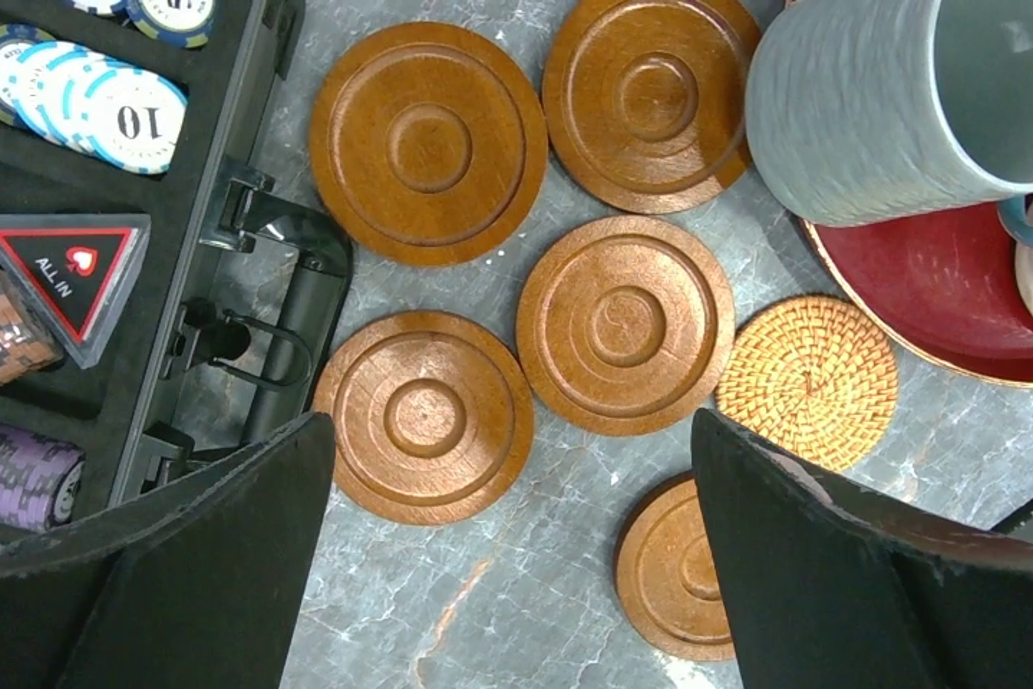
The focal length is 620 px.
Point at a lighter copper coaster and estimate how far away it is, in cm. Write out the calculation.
Position in the image: (425, 398)
Edge pixels: (397, 316), (457, 520)
Size in pixels = √((457 − 397)² + (520 − 316)²) = 213 px
Actual size ≈ 10.8 cm
Depth = focal length × actual size ÷ size in pixels = 620 × 10.8 ÷ 213 = 31.4 cm
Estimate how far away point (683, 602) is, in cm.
34.0
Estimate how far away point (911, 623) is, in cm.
6.6
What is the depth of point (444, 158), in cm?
29.0
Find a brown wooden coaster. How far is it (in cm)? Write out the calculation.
Position in the image: (429, 151)
Edge pixels: (322, 90), (535, 197)
Size in pixels = √((535 − 322)² + (197 − 90)²) = 238 px
Actual size ≈ 10.7 cm
Depth = focal length × actual size ÷ size in pixels = 620 × 10.7 ÷ 238 = 27.9 cm
